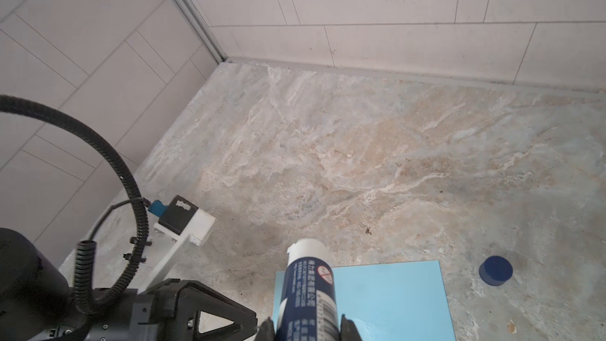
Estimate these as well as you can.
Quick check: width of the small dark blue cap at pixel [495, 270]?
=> 3.0 centimetres
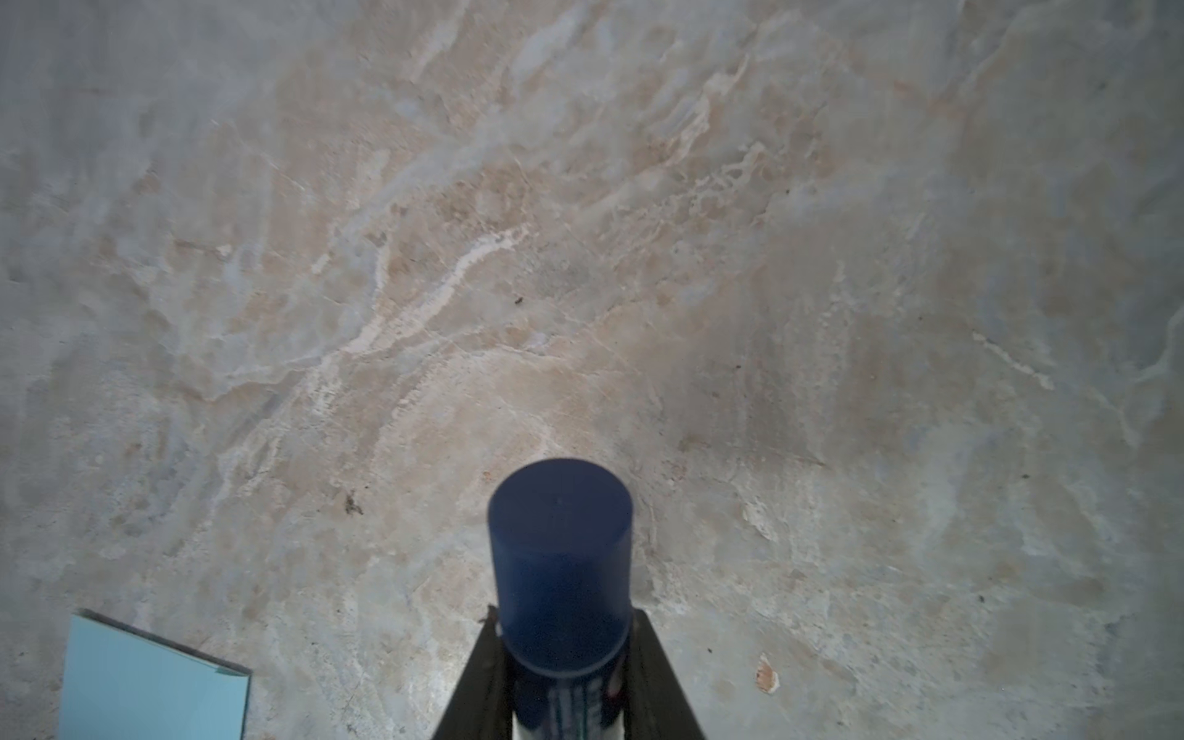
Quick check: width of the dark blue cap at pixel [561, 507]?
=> 2.1 centimetres
